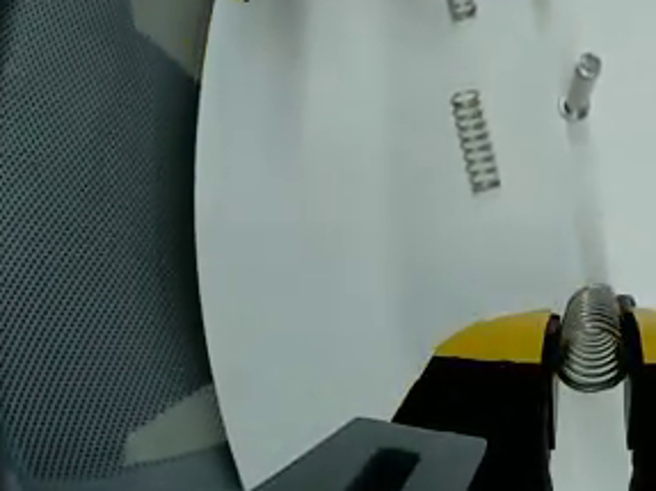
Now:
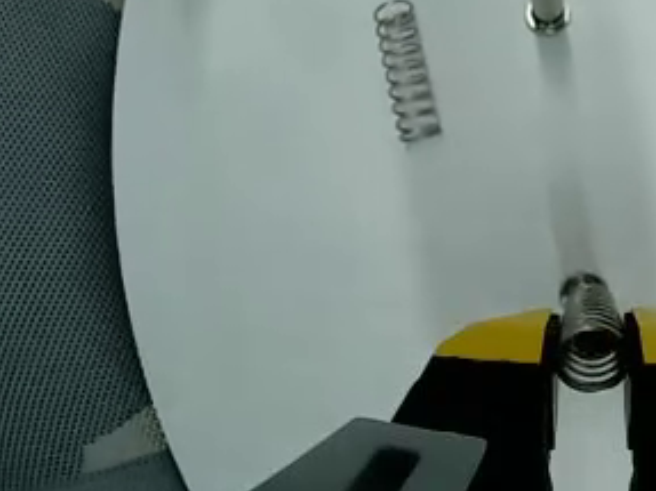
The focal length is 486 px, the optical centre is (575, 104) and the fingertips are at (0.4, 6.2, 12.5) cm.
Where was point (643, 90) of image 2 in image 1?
[640, 164]
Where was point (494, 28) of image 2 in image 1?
[536, 115]
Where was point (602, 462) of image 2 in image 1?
[602, 463]
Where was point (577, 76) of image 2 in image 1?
[594, 152]
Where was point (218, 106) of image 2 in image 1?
[312, 156]
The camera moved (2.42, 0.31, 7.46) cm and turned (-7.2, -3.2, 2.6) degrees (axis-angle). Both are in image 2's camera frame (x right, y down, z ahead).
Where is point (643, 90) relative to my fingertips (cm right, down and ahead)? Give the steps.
Match in image 1: (640, 164)
Lens distortion: small
Corrected for the turn = (640, 164) rotated by (7.2, 3.2, -2.6) degrees = (669, 99)
Shift in x = 669 - 643 = 26 px
Pixels from centre = 669 - 575 = 94 px
Depth = (focal length * move right - pixels from centre * move ahead) / shift = (486 * 2.42 - 94 * 7.46) / 26 = (1176.12 - 701.24) / 26 = 474.88 / 26 = 18.3 cm
Right of the camera = (x - centre x) * depth / focal length = (643 - 575) * 18.3 / 486 = 2.6 cm
Down from the camera = (y - centre y) * depth / focal length = (90 - 104) * 18.3 / 486 = -0.5 cm
Offset = (right, down, depth) - fingertips = (2.6, -0.5, 18.3) - (0.4, 6.2, 12.5) = (2.2, -6.7, 5.8) cm
Between the fingers? no
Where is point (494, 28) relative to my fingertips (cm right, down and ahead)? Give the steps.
Match in image 1: (536, 115)
Lens distortion: small
Corrected for the turn = (536, 115) rotated by (7.2, 3.2, -2.6) degrees = (562, 55)
Shift in x = 562 - 494 = 68 px
Pixels from centre = 562 - 575 = -13 px
Depth = (focal length * move right - pixels from centre * move ahead) / shift = (486 * 2.42 - (-13) * 7.46) / 68 = (1176.12 - (-96.98)) / 68 = 1273.1 / 68 = 18.7 cm
Right of the camera = (x - centre x) * depth / focal length = (494 - 575) * 18.7 / 486 = -3.1 cm
Down from the camera = (y - centre y) * depth / focal length = (28 - 104) * 18.7 / 486 = -2.9 cm
Offset = (right, down, depth) - fingertips = (-3.1, -2.9, 18.7) - (0.4, 6.2, 12.5) = (-3.5, -9.1, 6.2) cm
Between the fingers? no
